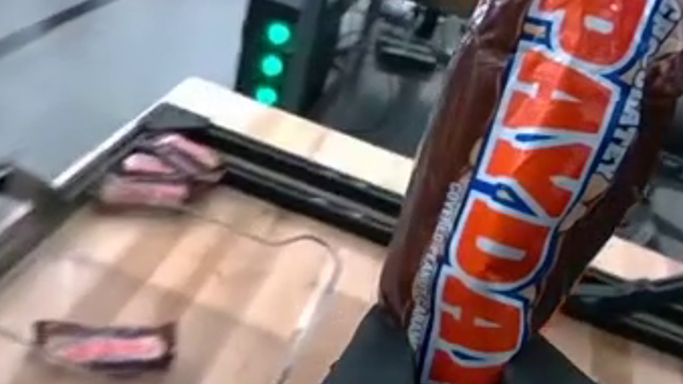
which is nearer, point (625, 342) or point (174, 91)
The closer one is point (625, 342).
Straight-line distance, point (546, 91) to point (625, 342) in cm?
Estimated: 63.2 cm.
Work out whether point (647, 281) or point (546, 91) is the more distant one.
Point (647, 281) is the more distant one.
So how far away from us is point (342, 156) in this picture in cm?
Roughly 77.6 cm from the viewpoint.
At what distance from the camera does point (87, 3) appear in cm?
Maybe 301.4 cm.
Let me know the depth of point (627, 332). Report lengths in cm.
Point (627, 332) sits about 63.8 cm away.
